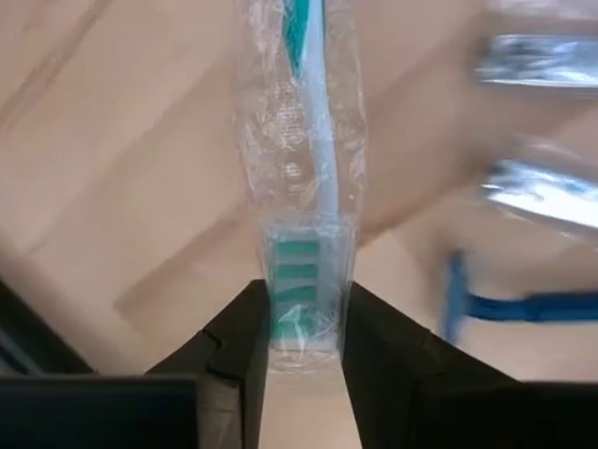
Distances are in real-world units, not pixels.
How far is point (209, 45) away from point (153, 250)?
82 millimetres

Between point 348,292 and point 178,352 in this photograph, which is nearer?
point 178,352

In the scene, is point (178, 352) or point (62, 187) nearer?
point (178, 352)

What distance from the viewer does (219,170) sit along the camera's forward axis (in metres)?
0.150

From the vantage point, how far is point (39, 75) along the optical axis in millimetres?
142

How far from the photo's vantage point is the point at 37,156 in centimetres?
15.2

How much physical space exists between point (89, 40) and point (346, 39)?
9.1 cm

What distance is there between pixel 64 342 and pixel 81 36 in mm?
133

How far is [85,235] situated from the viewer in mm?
162

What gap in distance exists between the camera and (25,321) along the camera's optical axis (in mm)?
172

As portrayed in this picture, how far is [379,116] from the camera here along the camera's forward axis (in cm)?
14.2

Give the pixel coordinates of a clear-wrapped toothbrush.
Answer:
[298, 112]

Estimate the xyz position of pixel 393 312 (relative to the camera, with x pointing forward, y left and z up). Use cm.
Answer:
(8.4, -1.9, -1.8)

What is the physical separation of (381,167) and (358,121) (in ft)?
0.062

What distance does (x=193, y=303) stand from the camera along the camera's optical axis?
170 mm

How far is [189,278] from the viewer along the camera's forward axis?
167mm

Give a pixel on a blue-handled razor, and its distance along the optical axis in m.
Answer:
(530, 304), 0.160 m

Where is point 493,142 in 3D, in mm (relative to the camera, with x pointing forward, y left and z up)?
(142, -67, 28)

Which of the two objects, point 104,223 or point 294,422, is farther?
point 294,422
